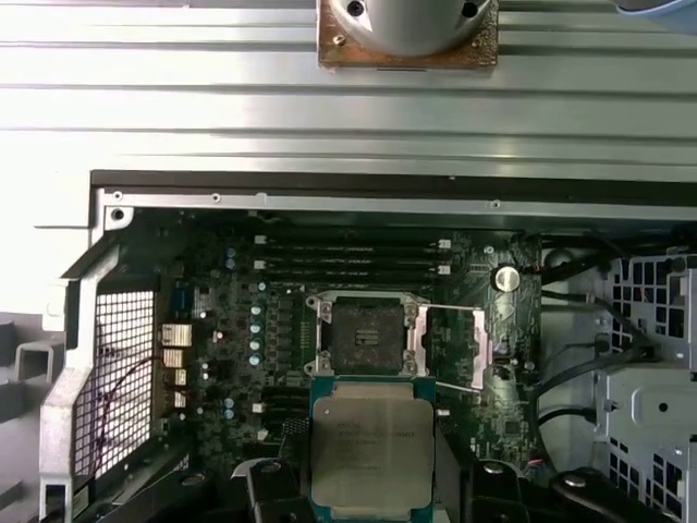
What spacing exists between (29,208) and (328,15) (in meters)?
0.320

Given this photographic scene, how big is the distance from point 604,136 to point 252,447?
0.407 metres

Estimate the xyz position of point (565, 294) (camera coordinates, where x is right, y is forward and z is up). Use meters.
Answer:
(0.189, 0.370, -0.025)

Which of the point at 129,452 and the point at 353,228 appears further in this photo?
the point at 353,228

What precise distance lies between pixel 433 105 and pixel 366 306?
189 millimetres

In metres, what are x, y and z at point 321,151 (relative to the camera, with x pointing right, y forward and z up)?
(-0.022, 0.385, 0.101)

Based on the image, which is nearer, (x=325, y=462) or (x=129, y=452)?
(x=325, y=462)

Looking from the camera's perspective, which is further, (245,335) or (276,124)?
(276,124)

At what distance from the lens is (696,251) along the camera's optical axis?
27.4 cm

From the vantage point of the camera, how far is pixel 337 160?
38.5cm

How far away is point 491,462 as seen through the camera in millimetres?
113

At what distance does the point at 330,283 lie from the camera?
359 millimetres

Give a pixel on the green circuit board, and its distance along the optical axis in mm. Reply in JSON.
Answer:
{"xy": [234, 360], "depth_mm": 361}

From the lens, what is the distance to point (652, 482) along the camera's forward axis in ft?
1.005

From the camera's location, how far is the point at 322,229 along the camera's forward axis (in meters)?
0.360

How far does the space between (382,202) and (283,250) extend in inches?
6.38

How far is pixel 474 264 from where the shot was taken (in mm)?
358

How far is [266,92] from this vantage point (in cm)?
38.8
